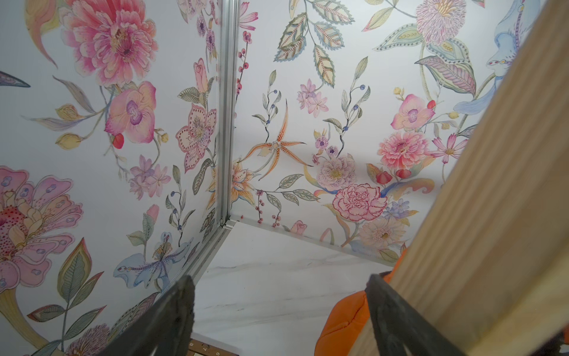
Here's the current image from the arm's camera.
**What's the length of the vector from point <132, 118> to point <267, 276>? Use inches.**
About 17.6 inches.

**Is point <367, 239> further away from the camera than point <132, 118>?**
Yep

**Which is at less depth: point <372, 120> or point <366, 220>?**
Point <372, 120> is nearer the lens.

**Guess how far point <267, 276> is from the lens. Use inches.**
Approximately 20.8 inches.

**In this image, is point <254, 119> over 30 inches away from the camera?**
Nope

**is point <191, 212> closer than 50 inches to the camera**
Yep

